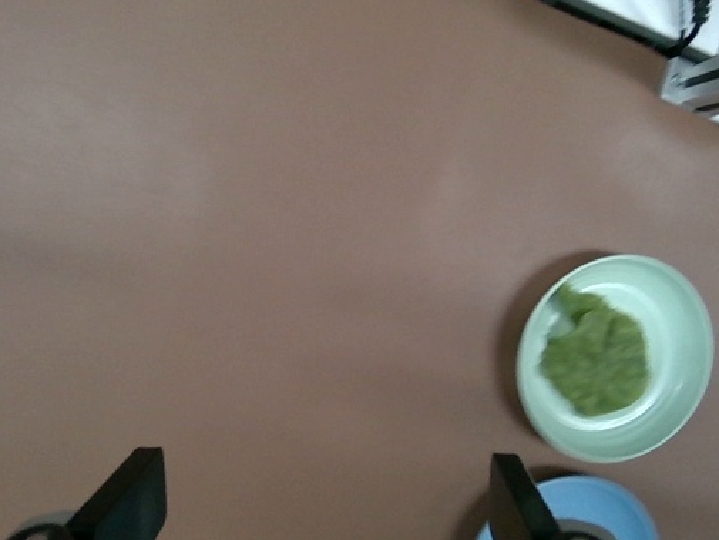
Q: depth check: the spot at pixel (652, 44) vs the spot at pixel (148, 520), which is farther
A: For the spot at pixel (652, 44) versus the spot at pixel (148, 520), the deeper object is the spot at pixel (652, 44).
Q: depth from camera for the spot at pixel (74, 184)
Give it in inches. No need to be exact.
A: The z-distance from the camera to the spot at pixel (74, 184) is 18 in.
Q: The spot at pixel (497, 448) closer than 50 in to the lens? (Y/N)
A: Y
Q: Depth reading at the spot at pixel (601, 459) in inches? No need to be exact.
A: The camera's distance to the spot at pixel (601, 459) comes out to 20 in.
